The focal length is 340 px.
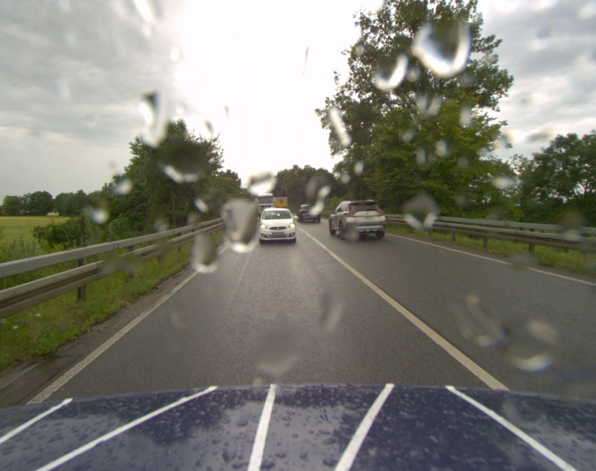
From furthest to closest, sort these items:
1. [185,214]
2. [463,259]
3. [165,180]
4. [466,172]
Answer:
[185,214], [165,180], [466,172], [463,259]

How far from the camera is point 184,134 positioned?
2445 centimetres

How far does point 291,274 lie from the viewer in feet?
28.2

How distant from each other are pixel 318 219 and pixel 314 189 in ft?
143

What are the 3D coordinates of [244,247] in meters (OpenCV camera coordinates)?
(-2.33, 0.48, 14.19)

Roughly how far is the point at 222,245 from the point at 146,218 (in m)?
19.3

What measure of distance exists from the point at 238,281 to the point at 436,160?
58.3ft

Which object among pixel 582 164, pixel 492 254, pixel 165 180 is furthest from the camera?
pixel 582 164

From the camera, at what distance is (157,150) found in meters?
22.9

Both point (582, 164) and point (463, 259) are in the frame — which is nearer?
point (463, 259)

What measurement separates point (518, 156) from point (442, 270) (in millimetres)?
43463

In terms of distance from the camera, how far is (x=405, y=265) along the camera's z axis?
959 cm

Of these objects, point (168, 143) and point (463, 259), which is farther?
point (168, 143)

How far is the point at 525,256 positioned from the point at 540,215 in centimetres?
3110

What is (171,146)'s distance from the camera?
26.2 metres

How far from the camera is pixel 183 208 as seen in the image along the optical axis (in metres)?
28.7

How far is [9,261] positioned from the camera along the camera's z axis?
6.37m

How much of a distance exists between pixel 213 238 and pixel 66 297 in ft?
40.6

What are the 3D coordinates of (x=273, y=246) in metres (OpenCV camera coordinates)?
(-1.16, 0.44, 14.68)

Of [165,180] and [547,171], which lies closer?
[165,180]

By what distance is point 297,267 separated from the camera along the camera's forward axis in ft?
31.5

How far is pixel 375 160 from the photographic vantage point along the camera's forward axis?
25270 mm

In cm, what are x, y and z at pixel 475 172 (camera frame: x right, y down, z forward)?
(1021, -375, 2068)
